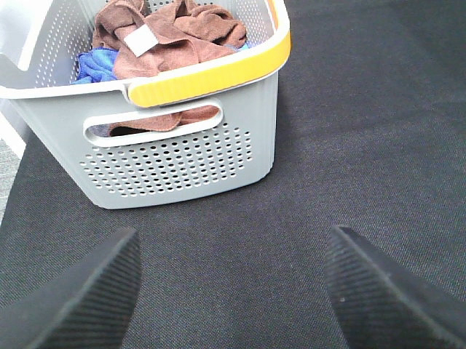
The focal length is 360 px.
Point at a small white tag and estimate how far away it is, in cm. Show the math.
Pixel: (143, 39)
Endpoints: (130, 48), (152, 32)
Apparent size = √((152 - 130)² + (48 - 32)²) = 27 px
True size ≈ 3.4 cm
Depth = focal length · true size / apparent size = 360 · 3.4 / 27 = 45.3 cm
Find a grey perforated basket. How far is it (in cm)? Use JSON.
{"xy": [174, 163], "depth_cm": 37.1}
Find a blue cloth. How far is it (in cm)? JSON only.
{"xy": [90, 65], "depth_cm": 48.8}
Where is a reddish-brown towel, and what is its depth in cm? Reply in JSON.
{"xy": [191, 42], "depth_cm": 45.1}
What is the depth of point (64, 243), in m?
0.41
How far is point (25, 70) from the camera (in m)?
0.37
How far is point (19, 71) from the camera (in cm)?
36.0
